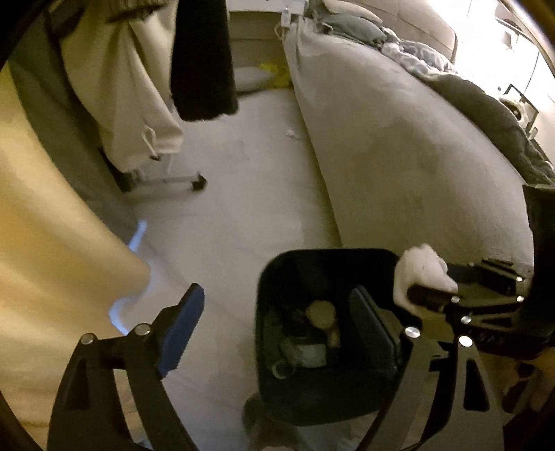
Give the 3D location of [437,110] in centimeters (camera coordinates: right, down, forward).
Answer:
(30.8, -22.6, 26.7)

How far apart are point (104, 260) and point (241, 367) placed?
37.7 cm

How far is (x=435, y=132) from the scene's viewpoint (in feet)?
0.761

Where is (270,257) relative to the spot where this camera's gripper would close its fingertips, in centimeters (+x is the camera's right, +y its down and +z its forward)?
(-1.2, 3.9, 42.6)

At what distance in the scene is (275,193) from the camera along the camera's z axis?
26.27 inches

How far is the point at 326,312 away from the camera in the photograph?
1.434 feet

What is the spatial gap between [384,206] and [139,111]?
433 millimetres

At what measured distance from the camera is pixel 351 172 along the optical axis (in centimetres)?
43.9

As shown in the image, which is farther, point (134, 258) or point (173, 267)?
point (173, 267)

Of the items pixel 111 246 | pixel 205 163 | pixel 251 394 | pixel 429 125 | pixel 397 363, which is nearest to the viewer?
pixel 397 363

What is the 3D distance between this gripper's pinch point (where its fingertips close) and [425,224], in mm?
231

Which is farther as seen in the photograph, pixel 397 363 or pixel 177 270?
pixel 177 270

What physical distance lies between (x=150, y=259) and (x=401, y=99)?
2.310 feet

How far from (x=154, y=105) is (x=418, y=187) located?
1.372 feet

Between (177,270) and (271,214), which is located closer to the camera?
(177,270)

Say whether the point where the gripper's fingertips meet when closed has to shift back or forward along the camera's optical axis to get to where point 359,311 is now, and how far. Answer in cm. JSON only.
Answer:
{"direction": "back", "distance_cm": 3.1}

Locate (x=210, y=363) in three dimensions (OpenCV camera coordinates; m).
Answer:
(-0.153, 0.313, 0.412)

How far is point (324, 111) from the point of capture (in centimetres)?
57.6

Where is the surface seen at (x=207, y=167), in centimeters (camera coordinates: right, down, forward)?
(-24.1, -22.1, 70.2)

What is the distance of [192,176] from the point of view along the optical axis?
0.610m

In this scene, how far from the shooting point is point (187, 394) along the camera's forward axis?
0.362 m

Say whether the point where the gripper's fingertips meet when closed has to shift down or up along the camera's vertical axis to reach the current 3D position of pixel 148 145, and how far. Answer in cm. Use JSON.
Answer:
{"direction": "up", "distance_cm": 17.5}

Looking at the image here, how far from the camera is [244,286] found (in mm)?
514

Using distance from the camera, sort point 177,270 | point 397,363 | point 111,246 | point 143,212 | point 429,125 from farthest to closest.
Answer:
1. point 143,212
2. point 177,270
3. point 111,246
4. point 429,125
5. point 397,363

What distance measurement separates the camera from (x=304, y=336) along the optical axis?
17.28 inches

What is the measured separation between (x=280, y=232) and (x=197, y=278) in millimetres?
256

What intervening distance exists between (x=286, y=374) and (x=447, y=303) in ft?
1.311
